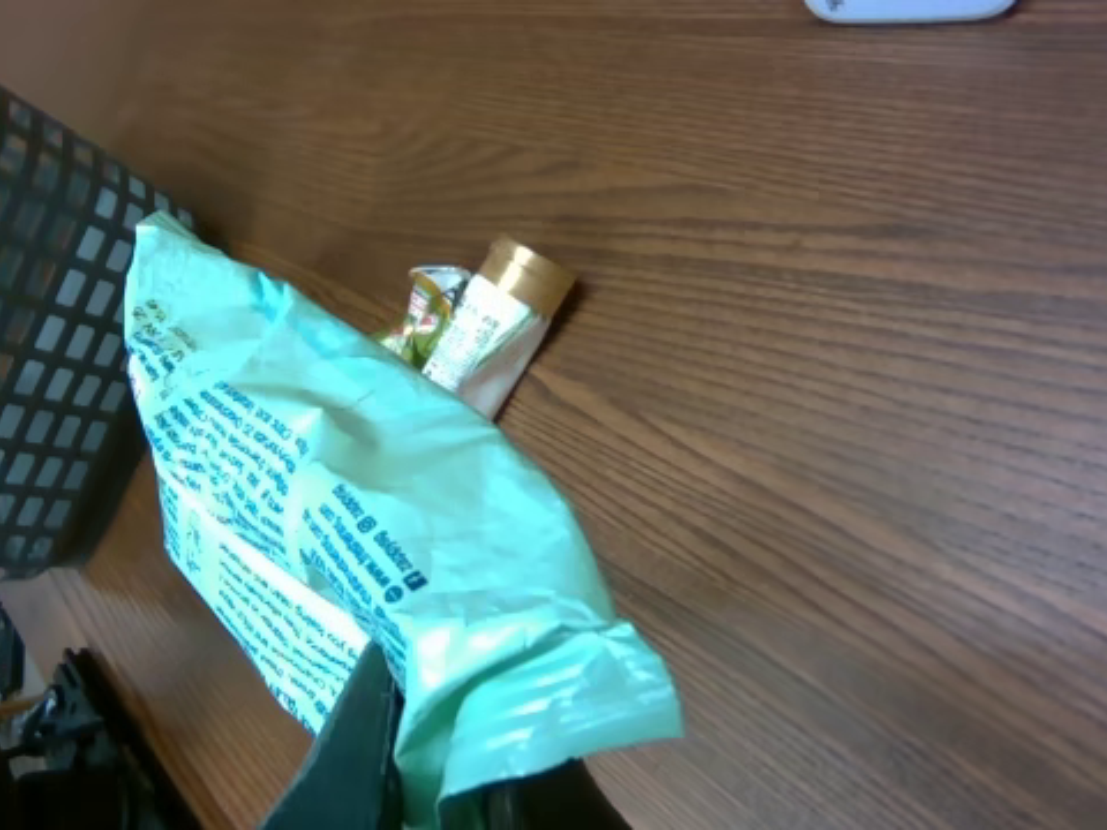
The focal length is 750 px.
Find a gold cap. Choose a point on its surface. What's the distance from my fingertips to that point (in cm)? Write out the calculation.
Where the fingertips would meet: pixel (441, 686), depth ~ 9.5 cm
Gold cap: pixel (520, 268), depth ~ 38.7 cm
Ahead = object depth - fingertip depth = 38.7 - 9.5 = 29.2 cm
Right of the fingertips ~ 4.0 cm
Down from the fingertips ~ -10.9 cm
Straight-line distance = sqrt(ahead**2 + right**2 + down**2) = sqrt(29.2**2 + 4.0**2 + (-10.9)**2) = 31.4 cm
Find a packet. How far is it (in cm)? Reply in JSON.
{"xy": [365, 519], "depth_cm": 8.7}
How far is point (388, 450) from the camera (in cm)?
9.6
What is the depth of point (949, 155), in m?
0.319
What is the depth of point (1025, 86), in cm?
30.8
